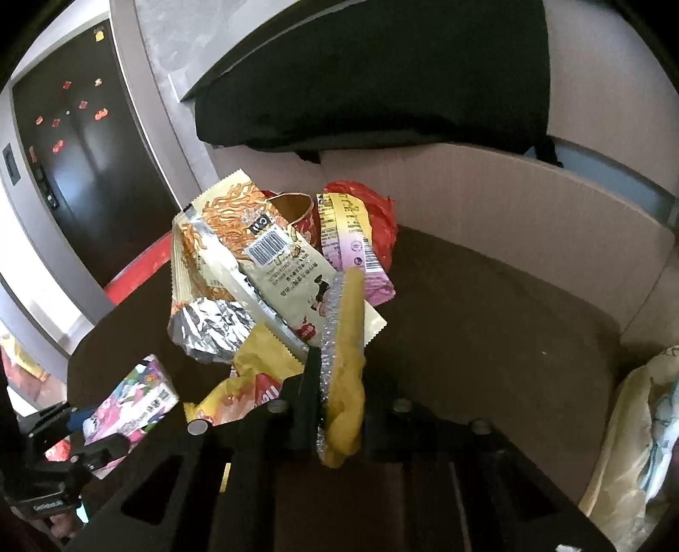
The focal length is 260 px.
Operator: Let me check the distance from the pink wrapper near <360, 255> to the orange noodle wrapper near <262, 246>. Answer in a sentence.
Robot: distance from the pink wrapper near <360, 255> to the orange noodle wrapper near <262, 246> is roughly 7.3cm
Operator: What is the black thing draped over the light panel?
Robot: It looks like a piece of black cloth.
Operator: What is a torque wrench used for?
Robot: A torque wrench is used to tighten a bolt or nut to a specific torque.
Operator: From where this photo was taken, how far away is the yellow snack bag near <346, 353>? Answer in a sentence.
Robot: Looking through the camera, the yellow snack bag near <346, 353> is about 9.6cm away.
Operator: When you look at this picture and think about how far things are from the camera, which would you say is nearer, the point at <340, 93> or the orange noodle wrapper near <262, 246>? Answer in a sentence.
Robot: Of the point at <340, 93> and the orange noodle wrapper near <262, 246>, nearest the camera position is the orange noodle wrapper near <262, 246>.
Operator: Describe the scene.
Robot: A black gripper is in front of a dark brown surface with a pile of colorful food wrappers on it. Behind it are a light-colored panel with black cloth draped over it and a dark door with small red and yellow decorations.
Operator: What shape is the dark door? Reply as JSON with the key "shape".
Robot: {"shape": "rectangular"}
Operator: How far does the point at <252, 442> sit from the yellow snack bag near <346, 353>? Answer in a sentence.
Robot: Taking depth into account, the yellow snack bag near <346, 353> and the point at <252, 442> are 4.8cm apart.
